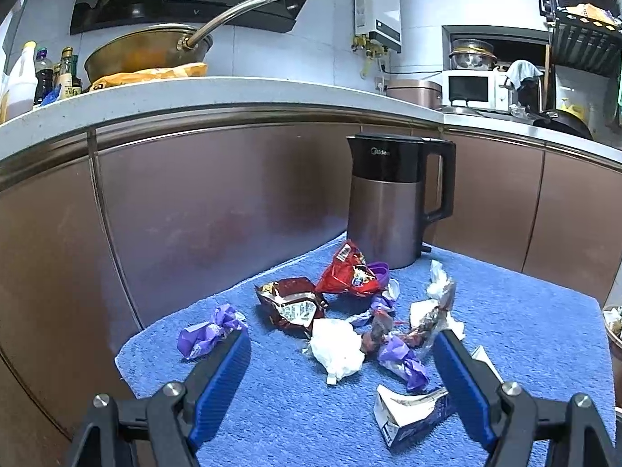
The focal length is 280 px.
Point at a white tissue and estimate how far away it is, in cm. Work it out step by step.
Pixel: (335, 344)
Opposite edges: (314, 357), (358, 335)
Apparent size = sqrt((358 - 314)^2 + (357 - 335)^2) = 49 px
True size ≈ 5.3 cm
Depth = focal length * true size / apparent size = 280 * 5.3 / 49 = 30.3 cm
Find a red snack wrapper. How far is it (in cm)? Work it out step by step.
Pixel: (347, 273)
Opposite edges: (320, 293), (366, 264)
Apparent size = sqrt((366 - 320)^2 + (293 - 264)^2) = 54 px
True size ≈ 7.7 cm
Depth = focal length * true size / apparent size = 280 * 7.7 / 54 = 39.9 cm
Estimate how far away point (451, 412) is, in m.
0.229
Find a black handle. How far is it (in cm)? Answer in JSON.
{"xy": [444, 149], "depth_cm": 44.6}
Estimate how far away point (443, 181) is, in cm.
47.8
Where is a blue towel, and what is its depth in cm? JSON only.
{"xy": [297, 462], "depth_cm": 18.9}
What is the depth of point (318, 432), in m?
0.220
